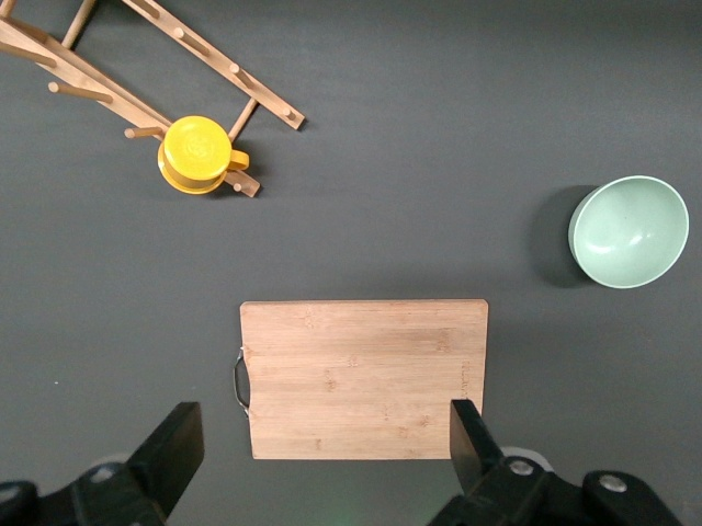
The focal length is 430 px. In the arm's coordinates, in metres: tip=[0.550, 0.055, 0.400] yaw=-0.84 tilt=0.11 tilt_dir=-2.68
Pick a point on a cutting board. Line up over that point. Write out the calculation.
Cutting board: pixel (354, 380)
Going straight down, the gripper lands at: (355, 254)
Offset right in the image ≈ -0.005 m
Offset up in the image ≈ -0.177 m
Image right, in the arm's axes = (cos(yaw), sin(yaw)) = (cos(-0.84), sin(-0.84)) = (0.667, -0.745)
Image up, in the arm's axes = (-sin(yaw), cos(yaw)) = (0.745, 0.667)
Move = offset right × image right + offset up × image up = -0.005 × (0.667, -0.745) + (-0.177) × (0.745, 0.667) = (-0.135, -0.114) m
New position = tip + move = (0.550, 0.055) + (-0.135, -0.114) = (0.415, -0.059) m
Length of the move = √((-0.135)² + (-0.114)²) = 0.177 m
Lined up before the move (within 0.02 m)? 0.177 ≥ 0.02, so no
